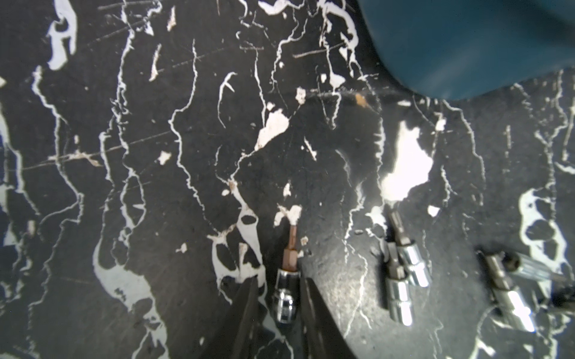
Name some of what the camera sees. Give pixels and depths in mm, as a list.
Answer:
- desktop (155,186): 98 mm
- box (466,47): 65 mm

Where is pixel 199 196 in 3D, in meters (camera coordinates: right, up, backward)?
(-0.040, -0.010, -0.099)

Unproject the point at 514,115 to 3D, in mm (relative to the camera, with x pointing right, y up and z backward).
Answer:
(131, 31, -113)

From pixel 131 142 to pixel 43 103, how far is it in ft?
0.15

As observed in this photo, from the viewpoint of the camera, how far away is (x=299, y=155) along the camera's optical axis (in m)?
0.10

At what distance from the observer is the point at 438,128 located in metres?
0.11

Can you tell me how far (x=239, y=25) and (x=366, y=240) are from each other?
0.12 m

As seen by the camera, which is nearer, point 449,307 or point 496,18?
point 496,18

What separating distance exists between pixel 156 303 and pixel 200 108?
9.0 cm

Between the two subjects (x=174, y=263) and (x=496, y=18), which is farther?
(x=174, y=263)

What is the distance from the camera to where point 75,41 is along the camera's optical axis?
3.94 inches

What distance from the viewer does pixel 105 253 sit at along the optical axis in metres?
0.09

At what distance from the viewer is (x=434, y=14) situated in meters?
0.07

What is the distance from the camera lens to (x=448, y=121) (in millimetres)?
110

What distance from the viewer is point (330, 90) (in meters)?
0.11

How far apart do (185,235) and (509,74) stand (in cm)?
14.4

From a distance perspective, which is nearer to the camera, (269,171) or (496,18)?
(496,18)

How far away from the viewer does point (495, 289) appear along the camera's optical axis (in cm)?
10.3
